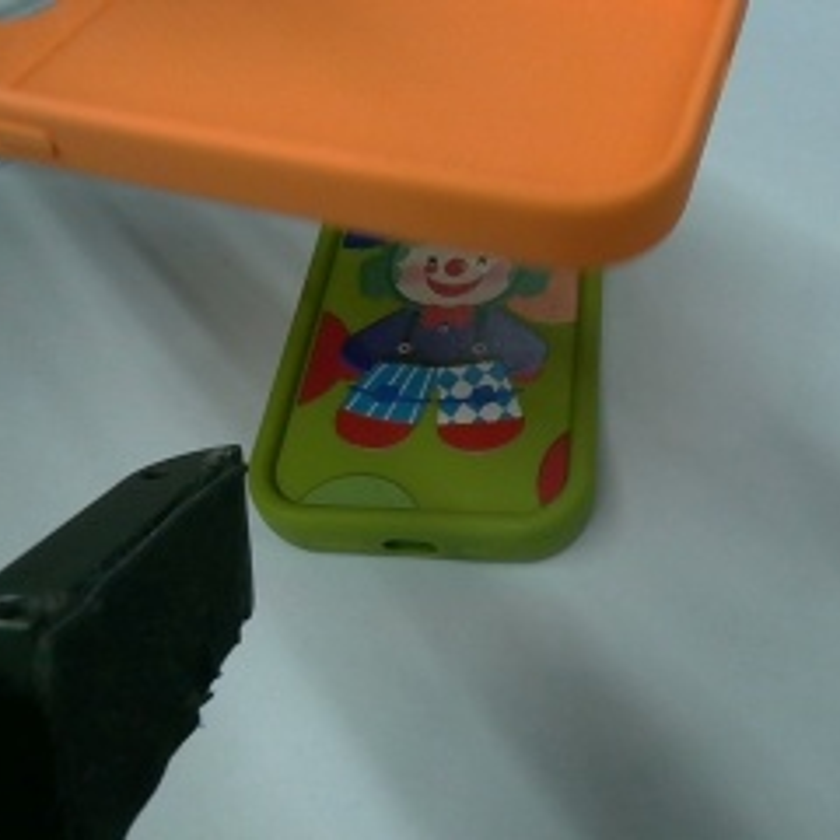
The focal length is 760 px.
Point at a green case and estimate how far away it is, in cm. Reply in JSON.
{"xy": [421, 460], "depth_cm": 16.4}
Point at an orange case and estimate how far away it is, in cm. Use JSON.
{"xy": [477, 124], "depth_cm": 11.3}
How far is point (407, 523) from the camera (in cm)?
15.5
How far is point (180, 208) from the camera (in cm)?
23.2
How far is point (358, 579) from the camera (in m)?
0.164
